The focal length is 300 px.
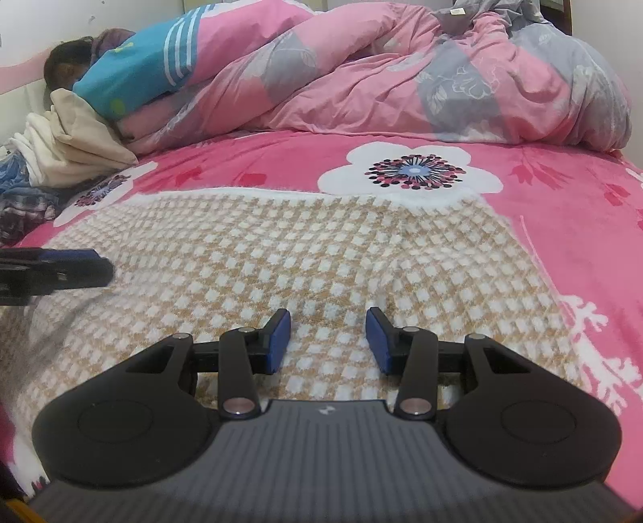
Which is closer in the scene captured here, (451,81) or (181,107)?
(451,81)

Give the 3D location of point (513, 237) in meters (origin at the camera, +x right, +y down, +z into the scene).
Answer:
(0.121, -0.007, 0.168)

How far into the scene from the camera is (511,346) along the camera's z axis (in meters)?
0.113

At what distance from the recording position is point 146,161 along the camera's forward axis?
0.597 metres

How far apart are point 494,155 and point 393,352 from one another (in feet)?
1.526

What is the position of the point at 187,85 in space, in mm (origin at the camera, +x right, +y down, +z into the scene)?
(-315, -369, 560)

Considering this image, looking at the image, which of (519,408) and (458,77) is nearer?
(519,408)

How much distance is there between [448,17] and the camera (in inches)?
22.25

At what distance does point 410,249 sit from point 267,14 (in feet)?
2.375

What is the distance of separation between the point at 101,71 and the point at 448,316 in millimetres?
865

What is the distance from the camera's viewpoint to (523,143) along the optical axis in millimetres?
471

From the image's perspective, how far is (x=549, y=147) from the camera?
0.458m

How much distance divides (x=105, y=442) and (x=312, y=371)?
0.088 m

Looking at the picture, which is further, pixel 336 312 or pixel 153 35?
pixel 153 35

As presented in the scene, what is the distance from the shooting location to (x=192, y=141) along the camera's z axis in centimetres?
63.7

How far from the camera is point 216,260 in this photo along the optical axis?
17.8 cm

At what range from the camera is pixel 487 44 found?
45.4cm

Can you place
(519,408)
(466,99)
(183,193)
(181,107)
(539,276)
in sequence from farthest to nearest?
(181,107), (466,99), (183,193), (539,276), (519,408)

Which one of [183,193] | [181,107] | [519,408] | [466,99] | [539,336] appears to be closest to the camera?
[519,408]

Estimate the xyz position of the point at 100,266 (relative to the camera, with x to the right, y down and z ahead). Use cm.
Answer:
(-13.8, 1.2, 14.6)

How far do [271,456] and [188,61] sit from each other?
698 mm

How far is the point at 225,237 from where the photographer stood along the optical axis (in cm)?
19.6

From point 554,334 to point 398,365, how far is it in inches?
3.60
